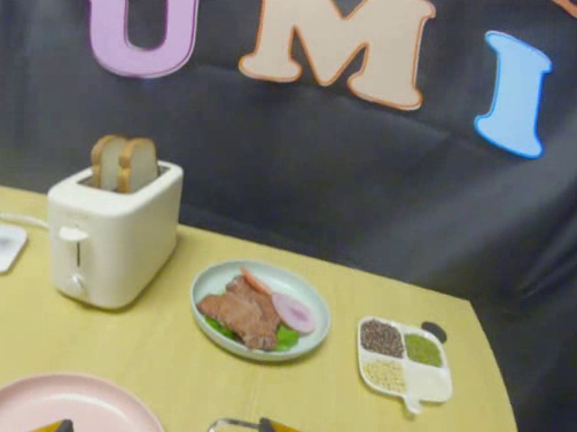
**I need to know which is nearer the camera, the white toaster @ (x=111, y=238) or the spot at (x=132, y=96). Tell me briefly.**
The white toaster @ (x=111, y=238), by the look of it.

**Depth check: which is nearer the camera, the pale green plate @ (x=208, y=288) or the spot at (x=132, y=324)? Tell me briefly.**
The spot at (x=132, y=324), it seems.

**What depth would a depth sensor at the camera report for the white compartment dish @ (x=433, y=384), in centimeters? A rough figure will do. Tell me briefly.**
46 centimetres from the camera.

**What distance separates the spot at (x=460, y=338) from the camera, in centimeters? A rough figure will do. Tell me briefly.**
The spot at (x=460, y=338) sits about 60 centimetres away.

